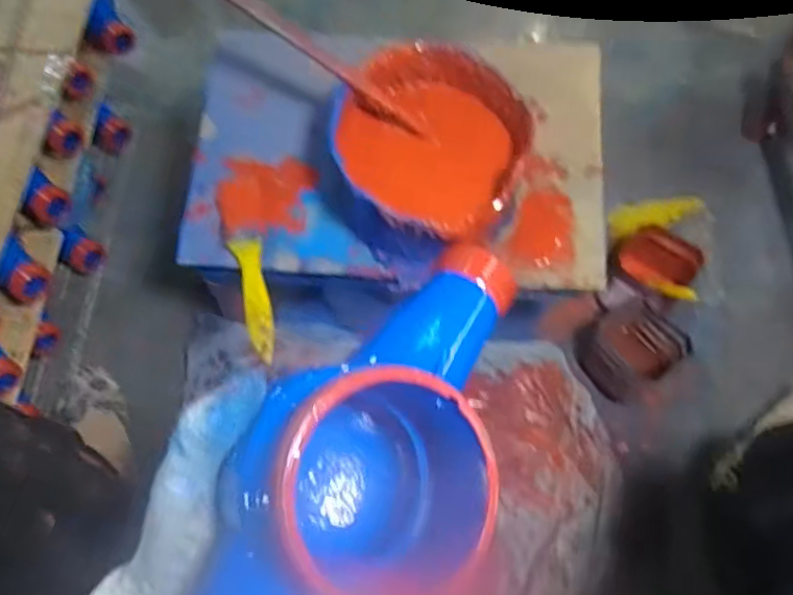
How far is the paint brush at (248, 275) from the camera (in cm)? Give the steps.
Opposite edges: (222, 209), (257, 355)
True span across the line of sight ~ 13.1 cm
Span in the image = sqrt((257 - 222)**2 + (355 - 209)**2) = 150 px
Focal length ~ 660 px
Depth = focal length * true span / span in the image = 660 * 13.1 / 150 = 57.6 cm
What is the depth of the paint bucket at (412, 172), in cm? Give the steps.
Opposite edges: (422, 43), (422, 281)
True span across the line of sight ~ 20.2 cm
Span in the image = 281 - 43 = 238 px
Depth = focal length * true span / span in the image = 660 * 20.2 / 238 = 56.0 cm
